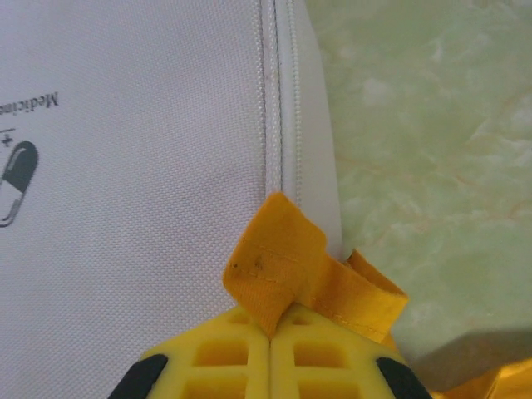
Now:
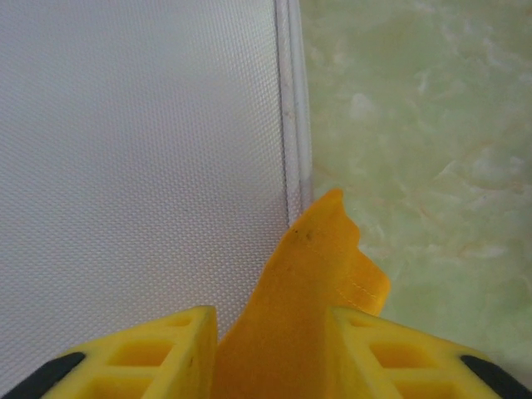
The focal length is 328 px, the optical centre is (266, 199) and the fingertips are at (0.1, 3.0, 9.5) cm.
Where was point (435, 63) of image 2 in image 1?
[449, 25]
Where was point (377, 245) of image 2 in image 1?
[413, 220]
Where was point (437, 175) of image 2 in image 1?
[470, 138]
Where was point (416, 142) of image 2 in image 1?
[440, 111]
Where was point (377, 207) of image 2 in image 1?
[408, 183]
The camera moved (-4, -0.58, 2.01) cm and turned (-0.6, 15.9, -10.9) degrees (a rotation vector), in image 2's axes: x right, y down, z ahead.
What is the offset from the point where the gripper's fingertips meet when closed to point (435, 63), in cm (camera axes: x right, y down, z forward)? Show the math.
Same point in image 1: (449, 25)
Lens distortion: small
With the camera's turn undone = (449, 25) rotated by (0.6, -15.9, 10.9) degrees = (370, 66)
Disparity in x = 370 - 435 = -65 px
Pixels from centre = 370 - 266 = 104 px
Depth = (focal length * move right - pixels from centre * move ahead) / disparity = (328 * (-4) - 104 * 2.01) / (-65) = (-1312 - 209.04) / (-65) = -1521.04 / (-65) = 23.4 cm
Right of the camera: about 12.3 cm
Down from the camera: about -9.8 cm
From the fingertips = (right, down, depth) - fingertips = (12.3, -9.8, 23.4) - (0.1, 3.0, 9.5) = (12.2, -12.8, 13.9) cm
Between the fingers? no
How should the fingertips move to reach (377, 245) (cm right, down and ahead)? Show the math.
Same point in image 1: (413, 220)
Lens distortion: small
With the camera's turn undone = (413, 220) rotated by (0.6, -15.9, 10.9) degrees = (308, 232)
Disparity in x = 308 - 377 = -69 px
Pixels from centre = 308 - 266 = 42 px
Depth = (focal length * move right - pixels from centre * move ahead) / disparity = (328 * (-4) - 42 * 2.01) / (-69) = (-1312 - 84.42) / (-69) = -1396.42 / (-69) = 20.2 cm
Right of the camera = (x - centre x) * depth / focal length = (377 - 266) * 20.2 / 328 = 6.8 cm
Down from the camera = (y - centre y) * depth / focal length = (245 - 199) * 20.2 / 328 = 2.8 cm
From the fingertips = (right, down, depth) - fingertips = (6.8, 2.8, 20.2) - (0.1, 3.0, 9.5) = (6.7, -0.2, 10.7) cm
Between the fingers? no
